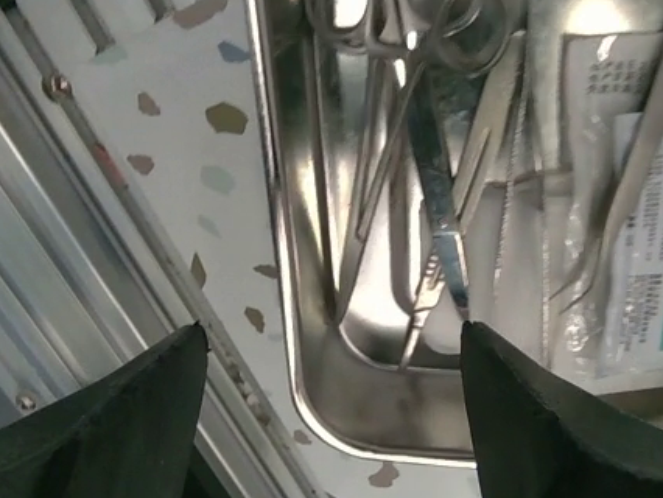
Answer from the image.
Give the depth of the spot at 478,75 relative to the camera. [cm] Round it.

It's 20 cm away.

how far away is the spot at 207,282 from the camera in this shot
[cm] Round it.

Roughly 26 cm.

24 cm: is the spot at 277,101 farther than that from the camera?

no

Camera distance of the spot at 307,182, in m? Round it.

Depth: 0.21 m.

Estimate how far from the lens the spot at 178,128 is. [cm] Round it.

23 cm, roughly.

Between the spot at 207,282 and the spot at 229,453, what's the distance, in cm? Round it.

~9 cm

